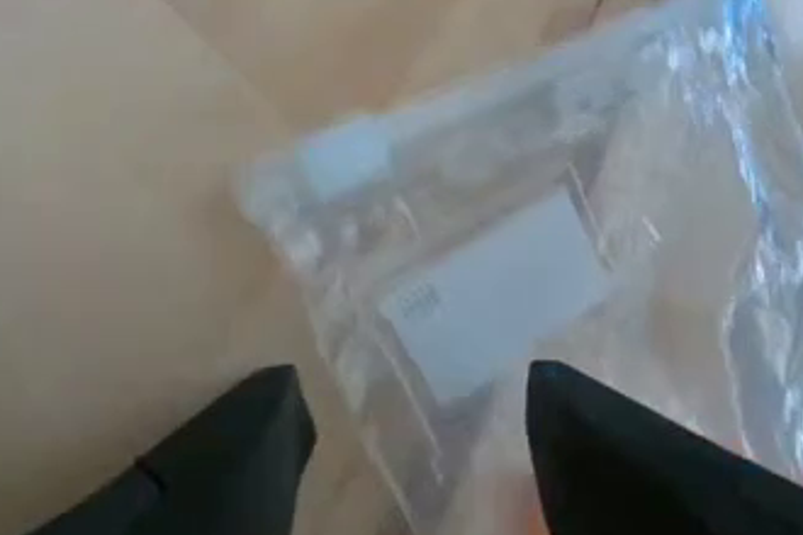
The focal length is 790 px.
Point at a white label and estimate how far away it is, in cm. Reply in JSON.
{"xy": [519, 283], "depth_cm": 13.0}
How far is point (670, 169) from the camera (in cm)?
16.1
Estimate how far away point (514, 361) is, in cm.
12.6
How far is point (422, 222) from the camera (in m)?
0.121
